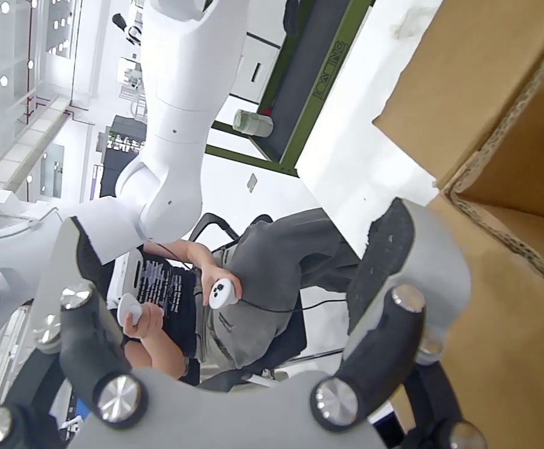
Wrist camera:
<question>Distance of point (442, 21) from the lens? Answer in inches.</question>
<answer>It's 7.3 inches away.</answer>
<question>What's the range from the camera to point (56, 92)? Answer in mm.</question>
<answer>About 4869 millimetres.</answer>
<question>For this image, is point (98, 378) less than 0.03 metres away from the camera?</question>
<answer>nope</answer>
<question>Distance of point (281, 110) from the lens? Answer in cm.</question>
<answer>Roughly 108.1 centimetres from the viewpoint.</answer>
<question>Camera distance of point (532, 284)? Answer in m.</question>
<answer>About 0.134 metres.</answer>
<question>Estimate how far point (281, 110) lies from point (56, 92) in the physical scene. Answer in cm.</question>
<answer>roughly 607.5 centimetres</answer>
